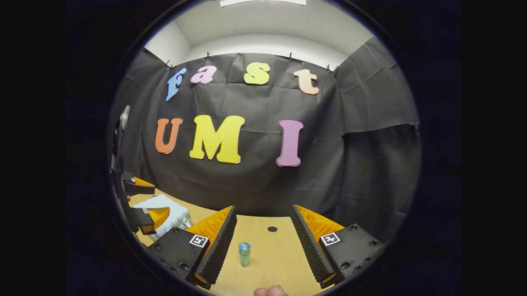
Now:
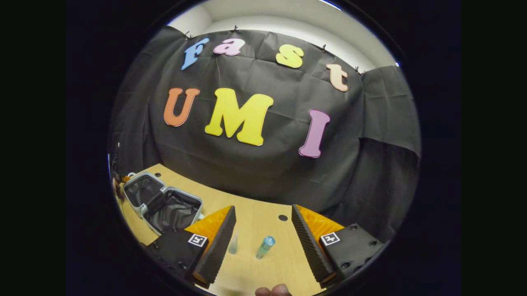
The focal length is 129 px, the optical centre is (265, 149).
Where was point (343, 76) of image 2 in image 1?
[313, 79]
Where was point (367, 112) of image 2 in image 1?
[344, 112]
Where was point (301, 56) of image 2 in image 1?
[268, 71]
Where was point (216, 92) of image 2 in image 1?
[195, 119]
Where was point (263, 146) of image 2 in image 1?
[241, 163]
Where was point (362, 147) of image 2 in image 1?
[347, 144]
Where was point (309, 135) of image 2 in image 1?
[284, 145]
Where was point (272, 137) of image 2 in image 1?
[249, 153]
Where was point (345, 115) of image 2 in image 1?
[321, 117]
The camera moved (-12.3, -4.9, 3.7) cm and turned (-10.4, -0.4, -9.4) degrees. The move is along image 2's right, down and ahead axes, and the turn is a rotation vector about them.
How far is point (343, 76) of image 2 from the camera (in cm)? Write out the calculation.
Same point in image 1: (313, 79)
Lens distortion: too large to triangulate
Depth by eye ≈ 74.4 cm
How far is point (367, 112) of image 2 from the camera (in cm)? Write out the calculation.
Same point in image 1: (344, 112)
Lens distortion: too large to triangulate
Depth by eye ≈ 80.8 cm
